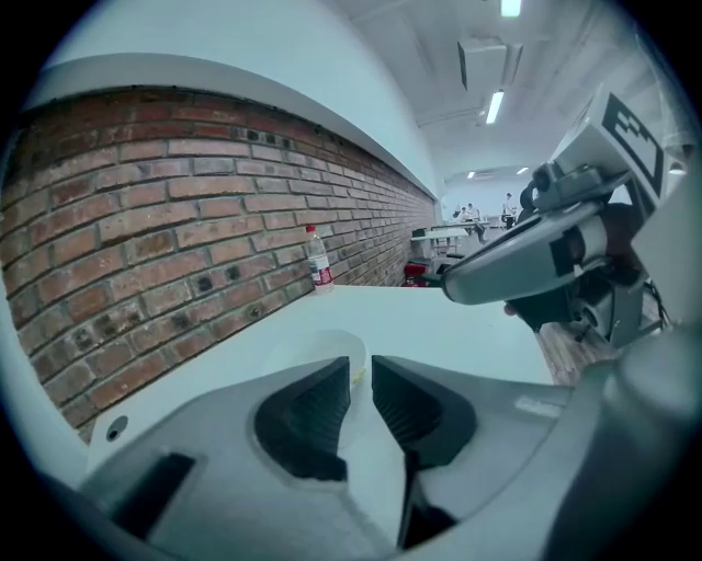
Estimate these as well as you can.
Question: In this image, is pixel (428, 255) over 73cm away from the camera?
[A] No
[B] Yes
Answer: [B] Yes

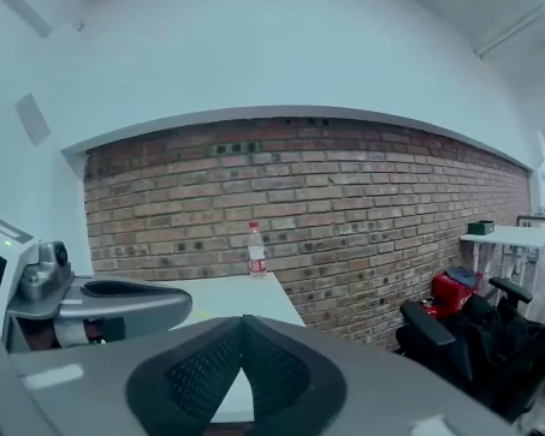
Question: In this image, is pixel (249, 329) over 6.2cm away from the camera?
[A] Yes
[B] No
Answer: [A] Yes

